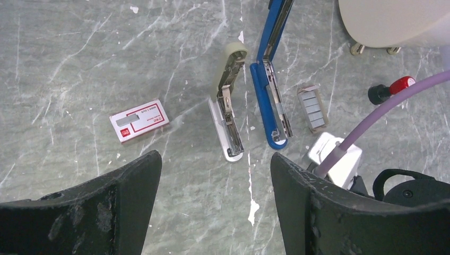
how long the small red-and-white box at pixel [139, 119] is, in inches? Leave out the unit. 2.7
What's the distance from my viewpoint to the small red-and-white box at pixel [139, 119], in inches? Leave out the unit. 12.1
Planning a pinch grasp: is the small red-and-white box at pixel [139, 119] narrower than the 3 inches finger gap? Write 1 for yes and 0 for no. 1
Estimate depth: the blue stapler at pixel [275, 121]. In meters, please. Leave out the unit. 0.379
